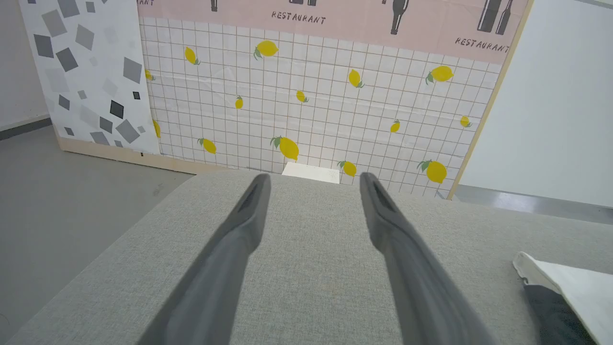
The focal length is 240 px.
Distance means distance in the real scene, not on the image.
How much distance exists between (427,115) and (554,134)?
0.674 m

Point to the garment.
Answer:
[570,288]

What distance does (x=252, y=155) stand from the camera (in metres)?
1.000

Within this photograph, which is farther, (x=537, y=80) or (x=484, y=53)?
(x=537, y=80)

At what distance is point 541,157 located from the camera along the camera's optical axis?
102.8cm

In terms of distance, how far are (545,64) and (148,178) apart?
171.7 cm

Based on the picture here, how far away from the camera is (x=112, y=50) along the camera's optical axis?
87.4 cm

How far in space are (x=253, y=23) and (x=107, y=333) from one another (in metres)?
0.855

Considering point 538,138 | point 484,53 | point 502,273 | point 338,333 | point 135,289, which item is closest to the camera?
point 338,333

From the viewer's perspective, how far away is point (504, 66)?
740mm

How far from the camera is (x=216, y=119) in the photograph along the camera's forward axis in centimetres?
95.0

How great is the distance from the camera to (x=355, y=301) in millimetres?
231

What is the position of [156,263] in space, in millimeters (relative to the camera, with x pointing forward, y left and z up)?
(259, 165, -112)

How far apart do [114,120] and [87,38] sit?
32.6 cm

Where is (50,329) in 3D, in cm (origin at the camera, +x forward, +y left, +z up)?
(18.4, 21.8, -14.4)

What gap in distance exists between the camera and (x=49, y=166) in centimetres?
102.8

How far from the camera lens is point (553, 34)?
32.74 inches

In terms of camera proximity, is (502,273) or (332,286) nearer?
(332,286)
